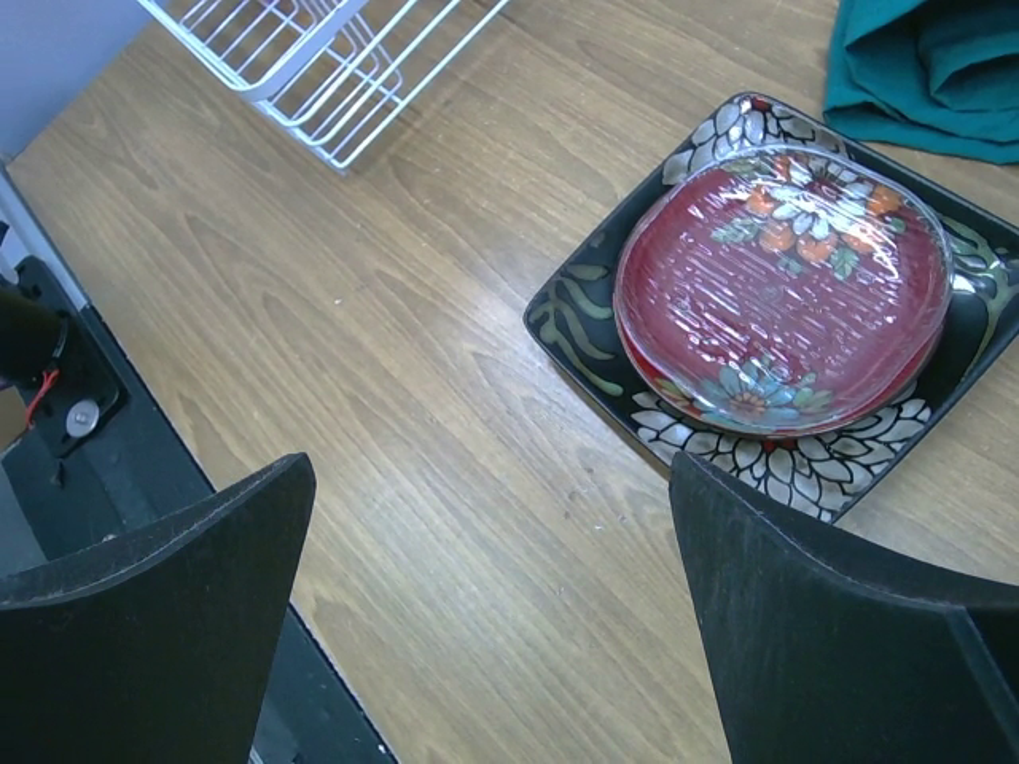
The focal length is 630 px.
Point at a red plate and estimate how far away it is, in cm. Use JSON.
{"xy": [784, 282], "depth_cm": 31.6}
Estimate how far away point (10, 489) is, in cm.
46.5
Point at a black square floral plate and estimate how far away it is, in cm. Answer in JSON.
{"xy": [819, 476], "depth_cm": 29.0}
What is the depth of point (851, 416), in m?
0.280
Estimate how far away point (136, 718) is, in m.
0.080
